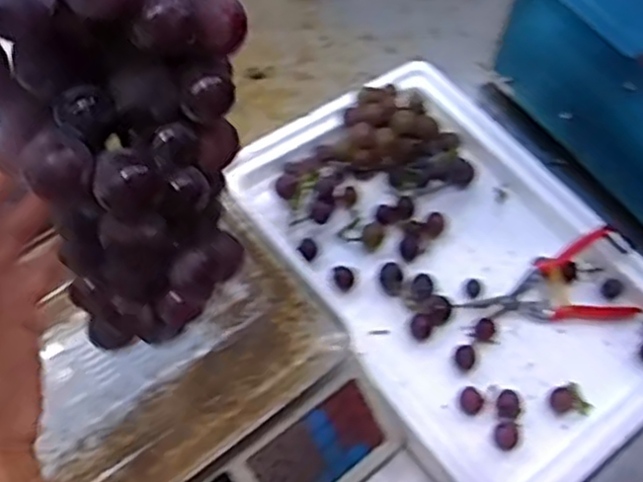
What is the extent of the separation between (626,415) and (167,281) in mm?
483

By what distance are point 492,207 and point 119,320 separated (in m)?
0.551

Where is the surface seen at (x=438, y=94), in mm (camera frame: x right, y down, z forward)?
(136, -171, 842)

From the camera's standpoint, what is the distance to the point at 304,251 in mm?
724

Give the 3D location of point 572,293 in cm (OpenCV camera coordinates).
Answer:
(25.0, 5.3, 71.9)

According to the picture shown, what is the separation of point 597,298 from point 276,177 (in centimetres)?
34.9

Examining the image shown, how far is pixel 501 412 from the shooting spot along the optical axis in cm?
64.6

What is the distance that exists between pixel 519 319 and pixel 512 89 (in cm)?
31.3

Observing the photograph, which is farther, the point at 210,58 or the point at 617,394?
the point at 617,394

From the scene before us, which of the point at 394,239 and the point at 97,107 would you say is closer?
the point at 97,107

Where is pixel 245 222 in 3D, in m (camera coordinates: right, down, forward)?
(-0.066, -0.016, 0.632)

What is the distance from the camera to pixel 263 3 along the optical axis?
996mm

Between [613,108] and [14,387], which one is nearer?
[14,387]

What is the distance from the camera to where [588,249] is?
0.735 m

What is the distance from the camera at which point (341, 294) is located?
2.330 feet

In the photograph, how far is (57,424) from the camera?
0.542m

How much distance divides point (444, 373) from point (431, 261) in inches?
4.91

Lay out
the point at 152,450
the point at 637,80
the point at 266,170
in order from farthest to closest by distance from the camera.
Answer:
the point at 266,170 > the point at 637,80 > the point at 152,450

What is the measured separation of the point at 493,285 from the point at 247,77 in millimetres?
402

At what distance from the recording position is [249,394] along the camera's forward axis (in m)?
0.561

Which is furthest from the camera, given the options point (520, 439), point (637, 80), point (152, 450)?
point (637, 80)

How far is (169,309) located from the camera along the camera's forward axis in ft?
1.064

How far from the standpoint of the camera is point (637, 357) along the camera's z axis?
68.9 cm
